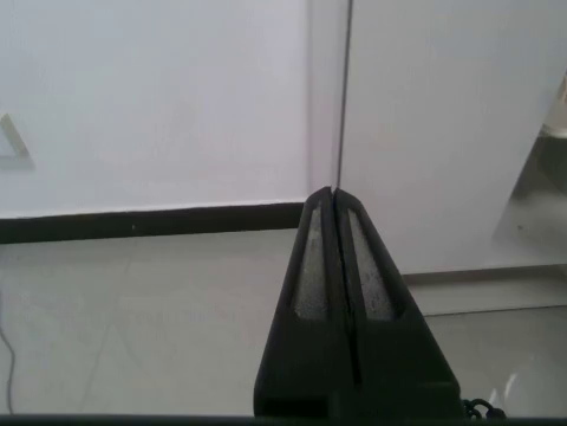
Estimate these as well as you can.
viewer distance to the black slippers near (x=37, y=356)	No black slippers in this image.
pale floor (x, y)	(x=102, y=320)
